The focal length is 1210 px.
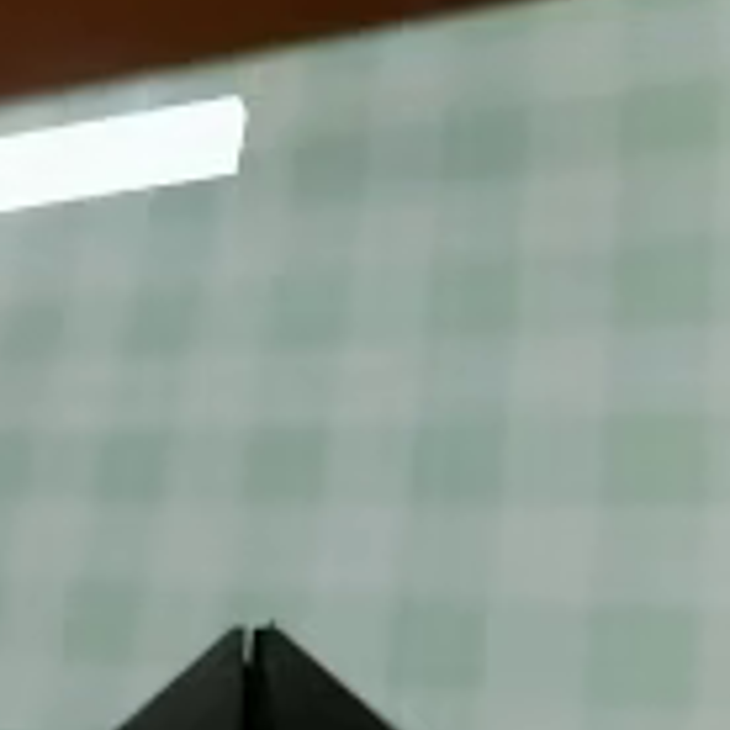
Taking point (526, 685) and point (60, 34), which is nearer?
point (526, 685)

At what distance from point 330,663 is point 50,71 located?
1.179ft

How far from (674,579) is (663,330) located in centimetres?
10.0

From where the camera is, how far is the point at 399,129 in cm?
58.0

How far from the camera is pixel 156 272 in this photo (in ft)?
1.964

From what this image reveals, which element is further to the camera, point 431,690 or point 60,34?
point 60,34

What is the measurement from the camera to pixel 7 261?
0.639 meters

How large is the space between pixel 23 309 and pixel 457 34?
25.6 centimetres

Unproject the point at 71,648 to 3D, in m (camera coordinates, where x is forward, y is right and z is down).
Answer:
(0.530, -0.131, 0.127)

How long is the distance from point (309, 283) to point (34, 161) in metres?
0.196

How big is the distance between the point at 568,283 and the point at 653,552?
12.0cm

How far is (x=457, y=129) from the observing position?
568 mm

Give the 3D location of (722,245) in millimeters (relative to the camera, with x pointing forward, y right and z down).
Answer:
(500, 140, -47)

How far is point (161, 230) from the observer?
60.8 cm

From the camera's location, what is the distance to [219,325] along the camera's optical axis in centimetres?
57.3

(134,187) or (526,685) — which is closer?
(526,685)

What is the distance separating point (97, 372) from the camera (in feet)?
1.923

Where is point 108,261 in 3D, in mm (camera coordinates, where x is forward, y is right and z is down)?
(613, -131, -53)

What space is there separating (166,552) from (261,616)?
0.056m

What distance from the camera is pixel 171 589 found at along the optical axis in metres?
0.525

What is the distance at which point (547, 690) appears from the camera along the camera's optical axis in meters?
0.454
